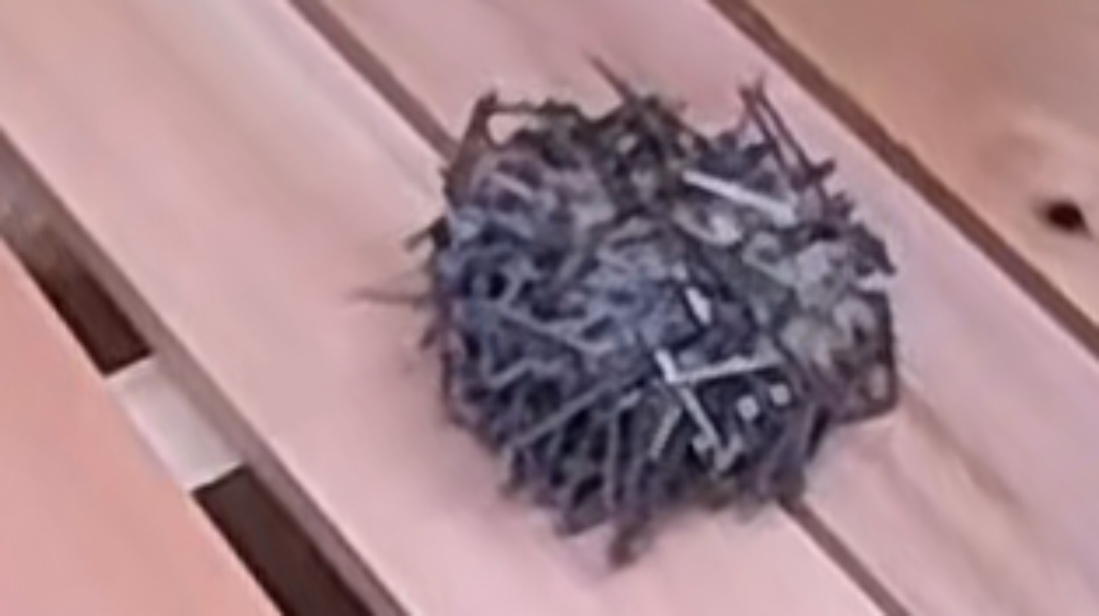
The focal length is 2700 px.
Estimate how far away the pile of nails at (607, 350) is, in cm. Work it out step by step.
Edges: (474, 99), (800, 493)
Real span ≈ 9.7 cm
Span in pixels = √((800 - 474)² + (493 - 99)²) = 511 px
Distance from the camera = focal length × real span / span in pixels = 2700 × 9.7 / 511 = 51.3 cm
